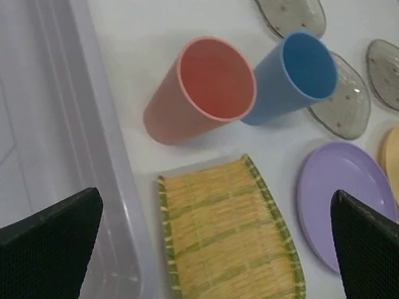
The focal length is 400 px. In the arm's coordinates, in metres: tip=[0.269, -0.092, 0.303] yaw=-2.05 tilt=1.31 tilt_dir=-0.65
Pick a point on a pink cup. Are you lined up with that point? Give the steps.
Pink cup: pixel (204, 89)
Going straight down, the gripper lands at: (69, 261)
Offset right in the picture ≈ 0.109 m
Offset up in the picture ≈ 0.193 m
Picture right, in the arm's axes = (cos(yaw), sin(yaw)) = (cos(-2.05), sin(-2.05)) = (-0.461, -0.887)
Picture up, in the arm's axes = (-sin(yaw), cos(yaw)) = (0.887, -0.461)
Move = offset right * picture right + offset up * picture up = 0.109 * (-0.461, -0.887) + 0.193 * (0.887, -0.461) = (0.121, -0.186) m
Target = tip + move = (0.269, -0.092) + (0.121, -0.186) = (0.390, -0.278) m
Distance to move = sqrt(0.121^2 + (-0.186)^2) = 0.222 m
Lined up (within 0.02 m)? 0.222 >= 0.02, so no
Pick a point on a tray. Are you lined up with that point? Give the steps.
Tray: pixel (230, 269)
Going straight down, the gripper lands at: (69, 261)
Offset right in the picture ≈ 0.179 m
Offset up in the picture ≈ 0.003 m
Picture right, in the arm's axes = (cos(yaw), sin(yaw)) = (cos(-2.05), sin(-2.05)) = (-0.461, -0.887)
Picture up, in the arm's axes = (-sin(yaw), cos(yaw)) = (0.887, -0.461)
Move = offset right * picture right + offset up * picture up = 0.179 * (-0.461, -0.887) + 0.003 * (0.887, -0.461) = (-0.080, -0.160) m
Target = tip + move = (0.269, -0.092) + (-0.080, -0.160) = (0.189, -0.252) m
Distance to move = sqrt((-0.080)^2 + (-0.160)^2) = 0.179 m
Lined up (within 0.02 m)? 0.179 >= 0.02, so no
